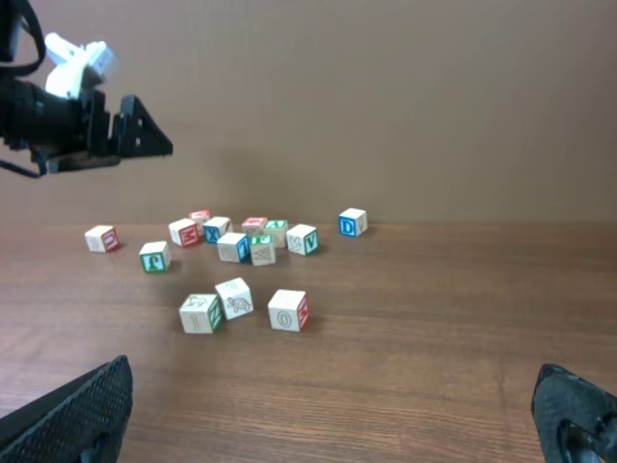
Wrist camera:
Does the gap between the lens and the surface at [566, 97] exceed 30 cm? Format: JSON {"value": true}
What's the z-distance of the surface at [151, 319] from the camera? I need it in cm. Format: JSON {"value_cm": 46.4}
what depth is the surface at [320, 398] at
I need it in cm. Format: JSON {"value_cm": 33.5}
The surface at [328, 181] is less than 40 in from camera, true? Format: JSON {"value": true}
